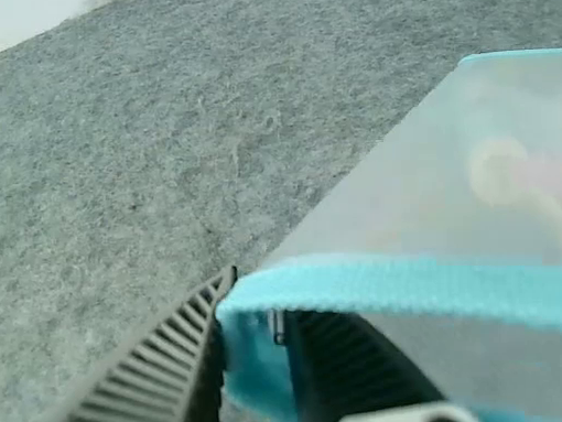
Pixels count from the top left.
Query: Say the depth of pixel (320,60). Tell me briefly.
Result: Along the camera's viewing axis, pixel (320,60) is 0.292 m out.
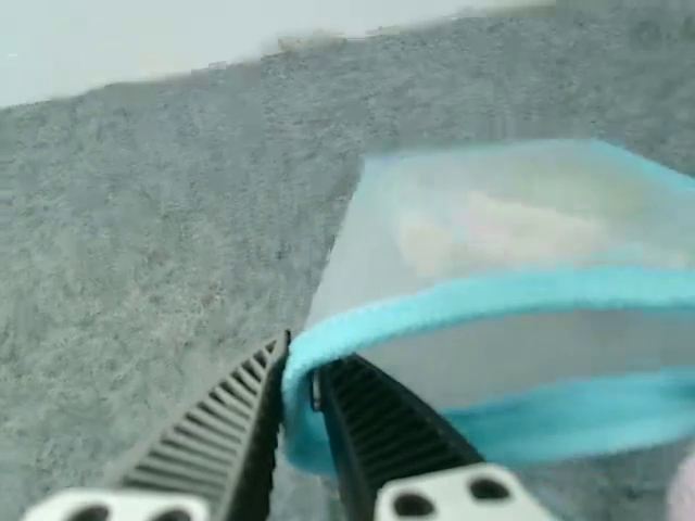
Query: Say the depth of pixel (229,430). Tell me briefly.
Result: Along the camera's viewing axis, pixel (229,430) is 0.091 m out.
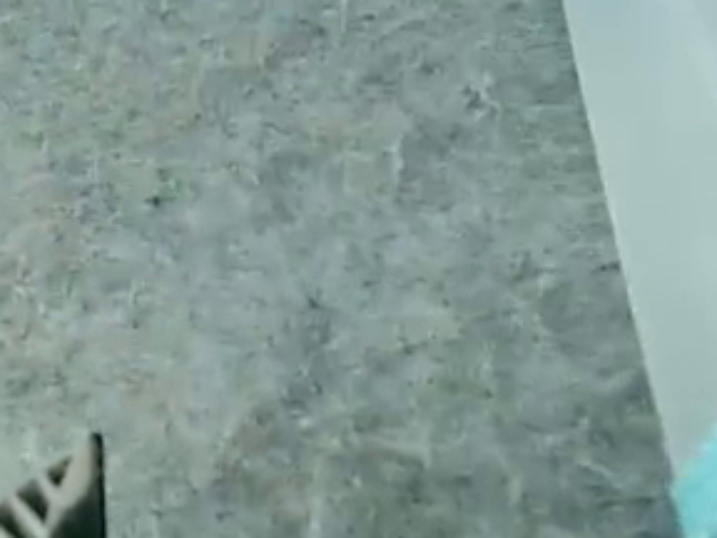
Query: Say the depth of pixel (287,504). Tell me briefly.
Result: Along the camera's viewing axis, pixel (287,504) is 0.213 m out.
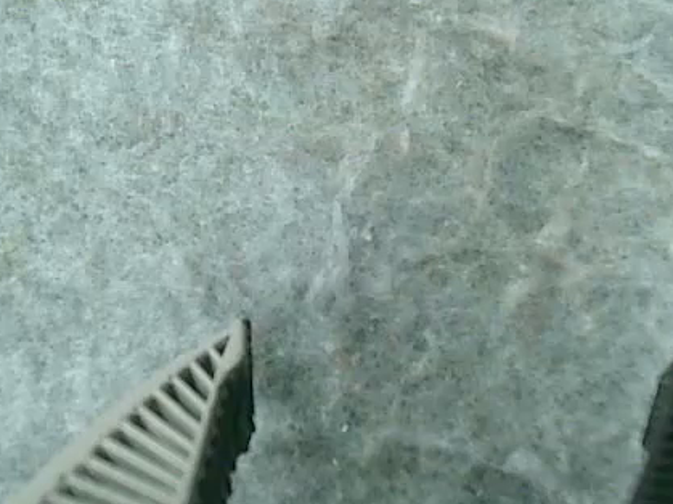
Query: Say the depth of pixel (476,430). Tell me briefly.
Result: Along the camera's viewing axis, pixel (476,430) is 0.141 m out.
